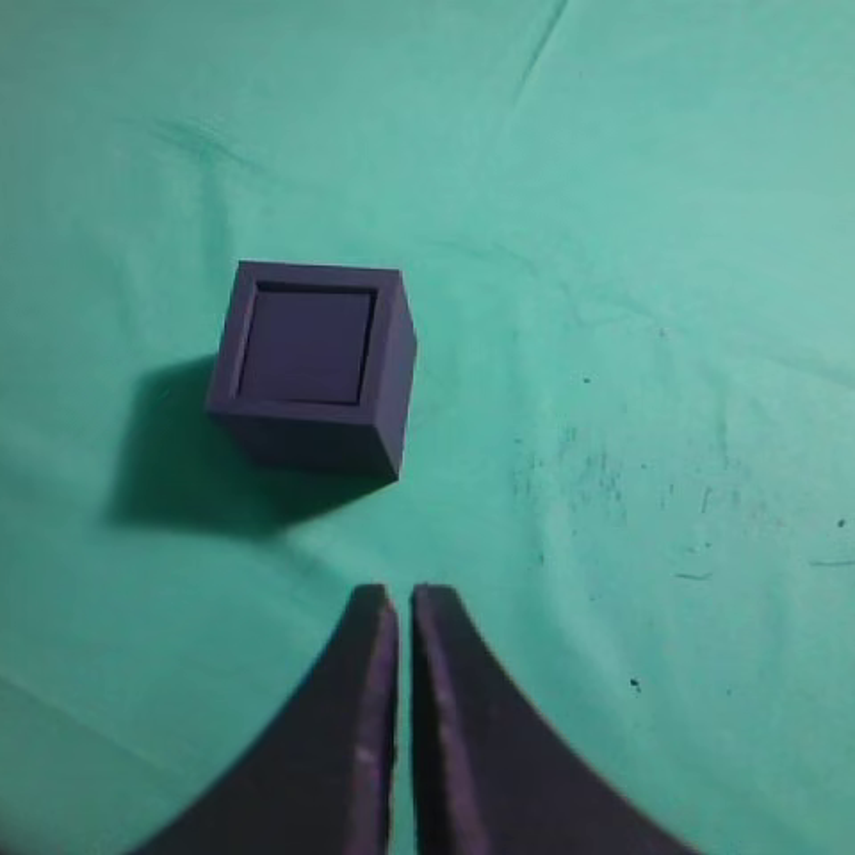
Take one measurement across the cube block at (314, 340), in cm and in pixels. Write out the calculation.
Physical size ≈ 10.4 cm
Endpoints: (301, 467), (323, 265)
Apparent size = √((323 - 301)² + (467 - 265)²) = 203 px
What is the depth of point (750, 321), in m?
0.466
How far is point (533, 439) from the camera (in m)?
0.456
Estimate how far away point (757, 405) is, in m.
0.448
